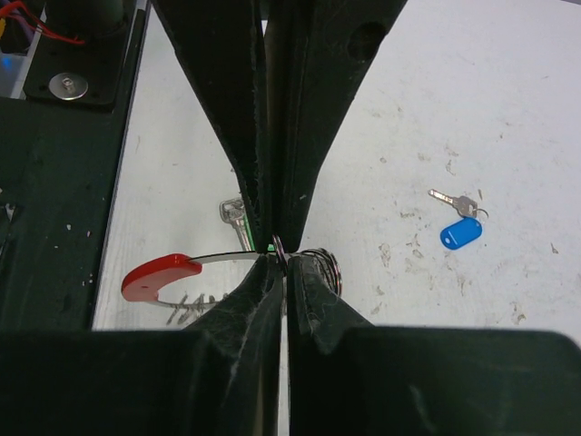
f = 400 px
### How far off is the spot at pixel (162, 104) from the spot at pixel (46, 330)? Report lengths in inches.
around 8 in

### Distance of the spot at pixel (327, 194) from the lens? Report lengths in inches.
around 14 in

### Say how far the spot at pixel (130, 218) is from the spot at pixel (344, 178). Report lengths in inches.
around 7 in

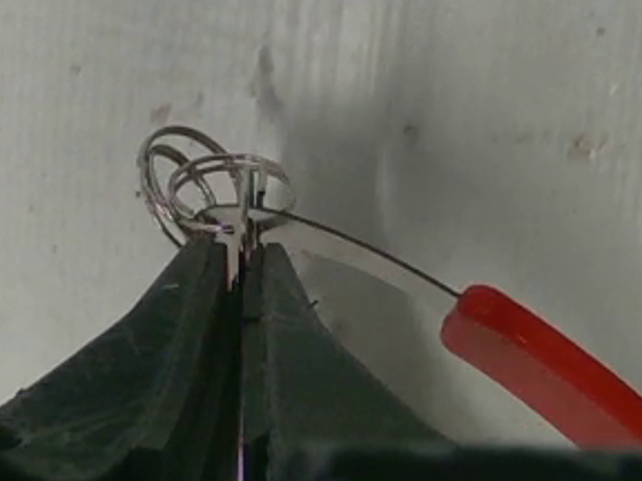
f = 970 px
### How far off is the spot at pixel (74, 221) from the spot at pixel (596, 299)? Report lengths in inches.
around 5 in

### Distance of the spot at pixel (132, 92) from the lens? Report lengths in inches.
around 9 in

### Say how far the spot at pixel (402, 315) is from the spot at pixel (384, 103). Report lengths in inches.
around 2 in

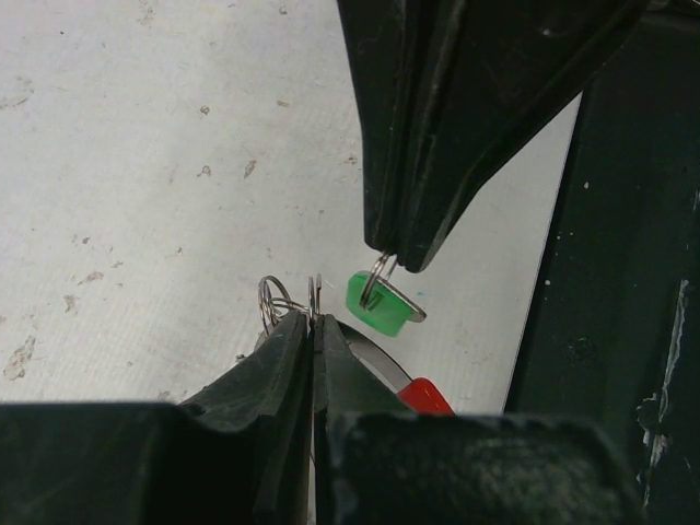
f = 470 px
### How far off is the spot at pixel (540, 237) from the spot at pixel (569, 59)? Report lengths in inches.
around 7 in

### Distance of the spot at pixel (51, 286) from the lens? Report lengths in inches.
around 9 in

### Say how far the spot at pixel (492, 381) is from the spot at pixel (174, 235). Report lengths in inches.
around 7 in

